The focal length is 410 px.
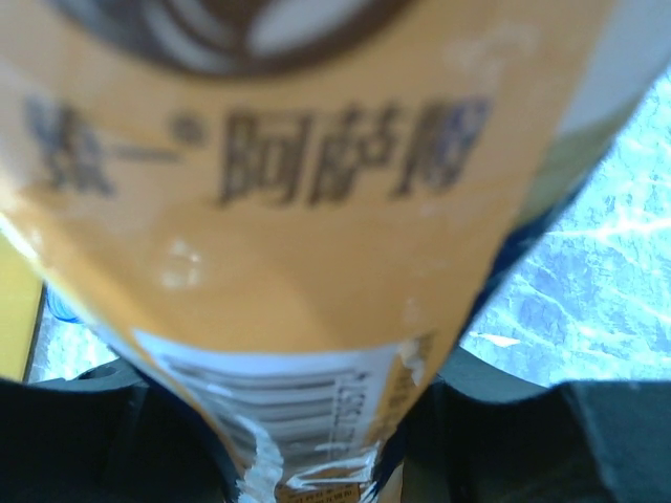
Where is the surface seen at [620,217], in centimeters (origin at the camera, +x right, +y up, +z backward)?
(20.3, 2.6, -28.8)

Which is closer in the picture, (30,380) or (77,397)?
(77,397)

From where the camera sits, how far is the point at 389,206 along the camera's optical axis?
0.045 m

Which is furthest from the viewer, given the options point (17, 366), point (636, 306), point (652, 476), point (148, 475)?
point (17, 366)

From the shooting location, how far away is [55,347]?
38.9 centimetres

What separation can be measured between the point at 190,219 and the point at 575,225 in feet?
1.031

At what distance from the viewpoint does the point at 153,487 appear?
0.068 meters

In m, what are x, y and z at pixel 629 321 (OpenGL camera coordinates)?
(0.198, -0.045, -0.272)

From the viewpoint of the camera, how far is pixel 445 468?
0.224 ft

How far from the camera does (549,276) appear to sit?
29.1 centimetres

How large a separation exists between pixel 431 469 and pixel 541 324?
0.247 metres

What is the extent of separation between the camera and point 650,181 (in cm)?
28.7

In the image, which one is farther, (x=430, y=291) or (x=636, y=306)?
(x=636, y=306)

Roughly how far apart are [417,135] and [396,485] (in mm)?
86

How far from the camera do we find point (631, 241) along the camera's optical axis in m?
0.282

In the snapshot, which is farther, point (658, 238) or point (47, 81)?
point (658, 238)

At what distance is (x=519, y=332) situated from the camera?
0.946ft

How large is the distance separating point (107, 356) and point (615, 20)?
421 mm

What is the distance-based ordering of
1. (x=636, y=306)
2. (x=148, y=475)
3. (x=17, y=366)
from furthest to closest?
(x=17, y=366) → (x=636, y=306) → (x=148, y=475)

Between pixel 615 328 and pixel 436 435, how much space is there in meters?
0.267

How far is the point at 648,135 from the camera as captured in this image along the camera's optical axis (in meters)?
0.294

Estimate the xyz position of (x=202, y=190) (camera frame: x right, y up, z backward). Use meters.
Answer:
(-0.014, 0.007, -0.043)
